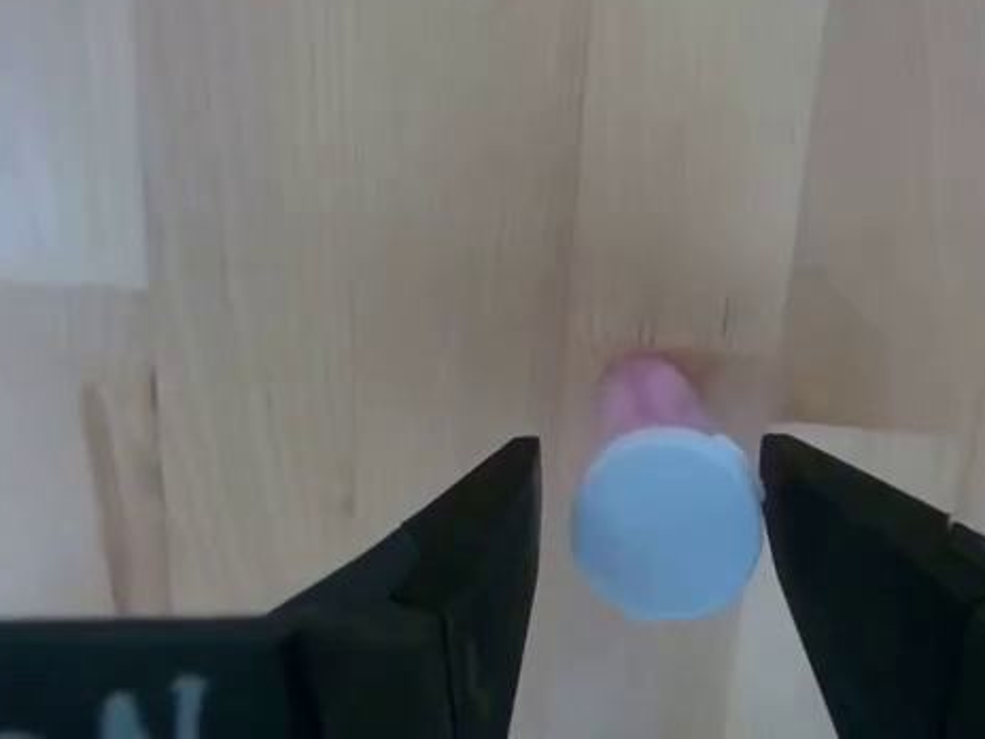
how far is the small pink bottle at (654, 514) away from the gripper tips
[A] 14 millimeters
[B] 27 millimeters
[A] 14 millimeters
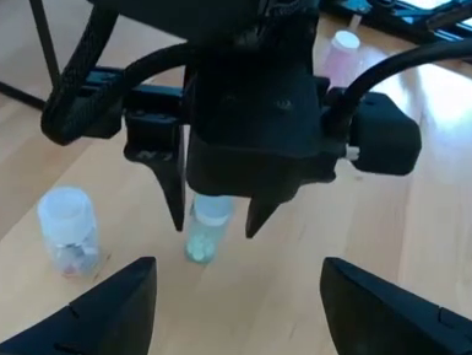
how far is the white-capped bottle at (69, 231) away from the gripper tips
[A] 156 millimeters
[B] 475 millimeters
[C] 272 millimeters
[A] 156 millimeters
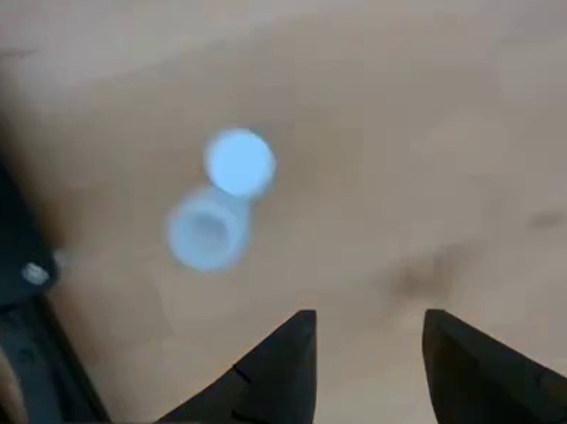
how far is the pale bluish cap at (223, 199) away from the gripper tips
[A] 67 millimeters
[B] 112 millimeters
[C] 189 millimeters
[B] 112 millimeters
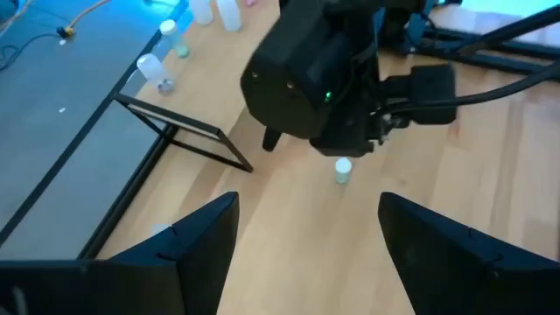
how far is the bottle at (344, 169) away from the gripper tips
[A] 1335 millimeters
[B] 193 millimeters
[C] 368 millimeters
[D] 701 millimeters
[C] 368 millimeters
